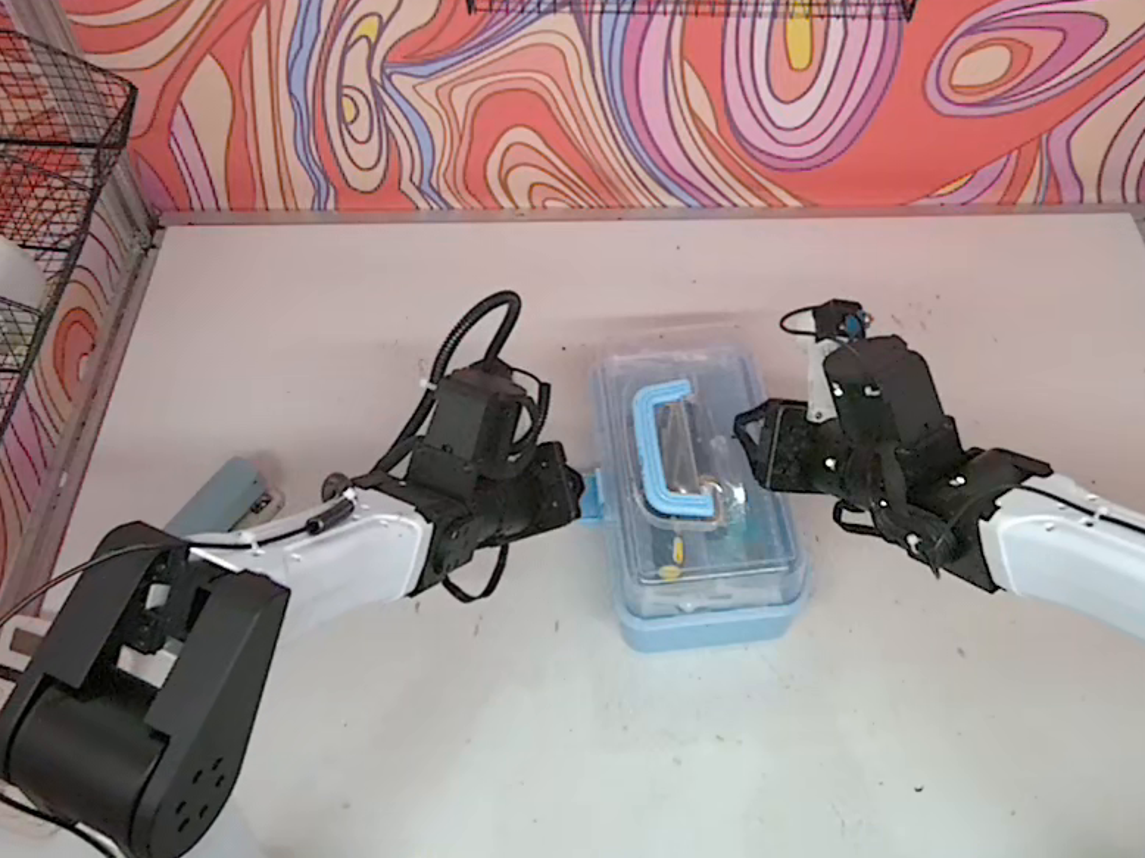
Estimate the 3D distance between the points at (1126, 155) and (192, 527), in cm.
106.5
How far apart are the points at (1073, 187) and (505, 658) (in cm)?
85.6
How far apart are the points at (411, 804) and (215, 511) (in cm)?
29.7
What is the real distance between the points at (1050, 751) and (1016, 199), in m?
0.659
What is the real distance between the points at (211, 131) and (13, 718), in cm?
82.4
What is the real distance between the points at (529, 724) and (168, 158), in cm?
74.9
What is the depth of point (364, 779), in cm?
85.1
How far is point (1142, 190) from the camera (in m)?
1.282
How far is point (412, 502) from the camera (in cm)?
68.3
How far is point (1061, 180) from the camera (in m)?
1.270
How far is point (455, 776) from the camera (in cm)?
85.9
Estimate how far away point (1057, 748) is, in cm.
86.5
